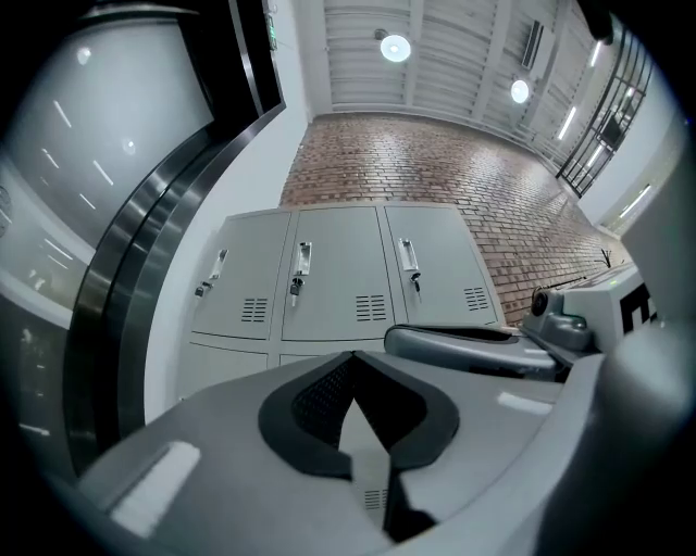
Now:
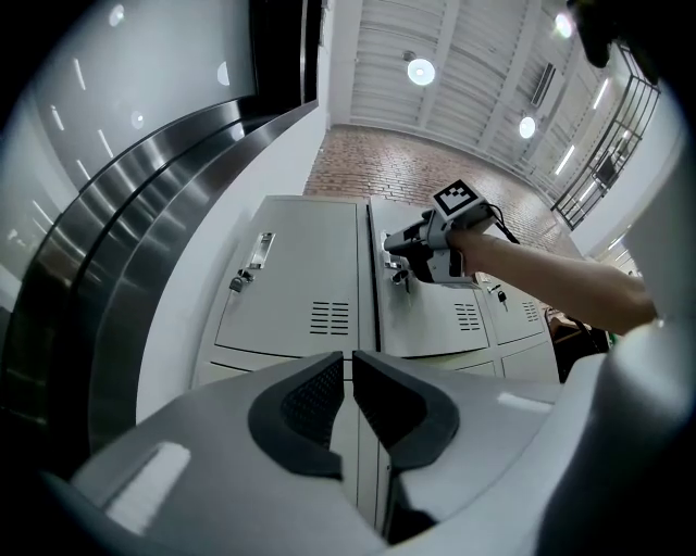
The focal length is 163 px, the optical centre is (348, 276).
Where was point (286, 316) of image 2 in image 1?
[229, 310]
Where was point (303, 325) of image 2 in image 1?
[238, 315]
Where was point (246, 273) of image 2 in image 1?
[206, 283]
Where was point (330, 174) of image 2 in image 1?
[307, 171]
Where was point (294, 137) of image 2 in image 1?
[257, 149]
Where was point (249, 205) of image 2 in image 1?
[214, 227]
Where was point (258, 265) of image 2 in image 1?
[216, 276]
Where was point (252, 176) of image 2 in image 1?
[213, 204]
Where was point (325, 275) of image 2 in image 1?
[255, 278]
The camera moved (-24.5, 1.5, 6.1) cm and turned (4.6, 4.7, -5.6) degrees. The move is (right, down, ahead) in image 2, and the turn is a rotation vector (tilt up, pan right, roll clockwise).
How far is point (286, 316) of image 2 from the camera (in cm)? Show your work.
In image 1: (229, 310)
Lens distortion: too large to triangulate
Estimated depth ≈ 28.1 cm
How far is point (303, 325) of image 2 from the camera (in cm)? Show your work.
In image 1: (238, 315)
Lens distortion: too large to triangulate
Estimated depth ≈ 27.6 cm
